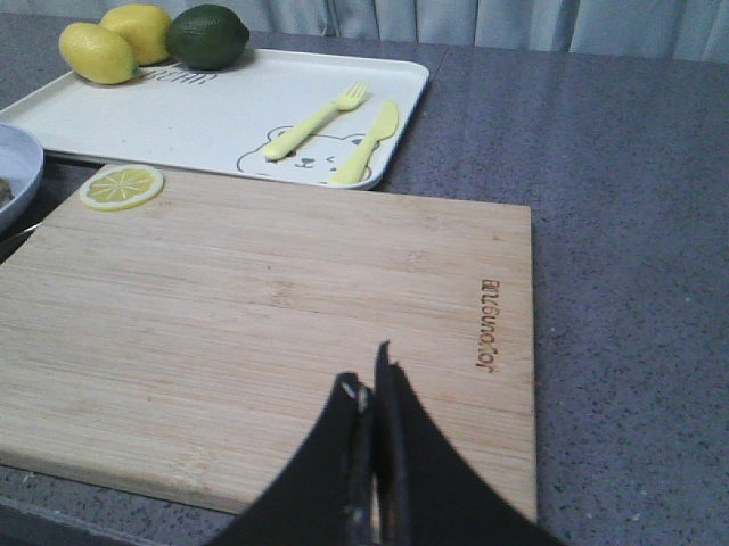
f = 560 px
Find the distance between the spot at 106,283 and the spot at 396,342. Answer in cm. 17.6 cm
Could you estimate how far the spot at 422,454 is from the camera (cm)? 8.0 cm
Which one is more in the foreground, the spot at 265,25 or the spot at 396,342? the spot at 396,342
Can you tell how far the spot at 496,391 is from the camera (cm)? 26.9 cm
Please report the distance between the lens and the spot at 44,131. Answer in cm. 51.8 cm
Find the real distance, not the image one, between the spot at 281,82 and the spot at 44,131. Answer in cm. 23.3 cm
